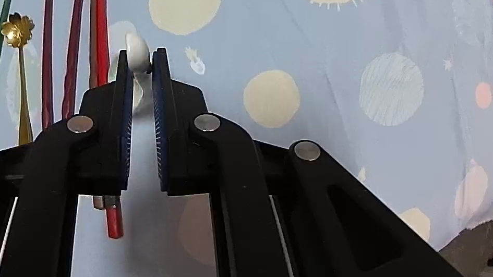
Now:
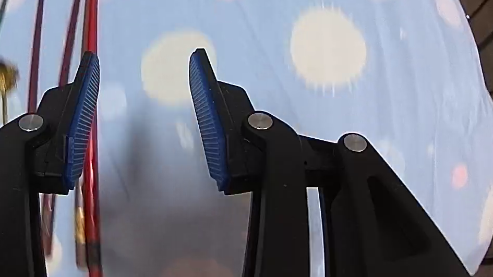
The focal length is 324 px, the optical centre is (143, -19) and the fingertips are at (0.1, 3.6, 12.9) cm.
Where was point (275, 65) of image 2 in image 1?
out of view
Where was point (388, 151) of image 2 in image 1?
[402, 63]
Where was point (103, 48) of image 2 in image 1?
out of view
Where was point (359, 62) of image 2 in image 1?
out of view
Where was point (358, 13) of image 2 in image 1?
out of view
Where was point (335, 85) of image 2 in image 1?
[339, 2]
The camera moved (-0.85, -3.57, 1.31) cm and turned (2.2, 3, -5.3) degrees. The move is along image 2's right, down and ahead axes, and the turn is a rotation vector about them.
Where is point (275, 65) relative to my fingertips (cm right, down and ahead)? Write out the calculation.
In image 1: out of view, so can't triangulate
Depth ~ 19.7 cm
Right of the camera ~ 8.8 cm
Down from the camera ~ 5.6 cm
From the fingertips = (right, down, depth) - fingertips = (8.8, 5.6, 19.7) - (0.1, 3.6, 12.9) = (8.7, 2.0, 6.8) cm
Would the fingertips close on that exact spot? no
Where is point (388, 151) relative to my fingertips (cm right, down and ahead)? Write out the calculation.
In image 1: (402, 63)
Lens distortion: too large to triangulate
Depth ~ 14.1 cm
Right of the camera ~ 15.8 cm
Down from the camera ~ 10.9 cm
From the fingertips = (right, down, depth) - fingertips = (15.8, 10.9, 14.1) - (0.1, 3.6, 12.9) = (15.7, 7.3, 1.2) cm
Would the fingertips close on that exact spot? no
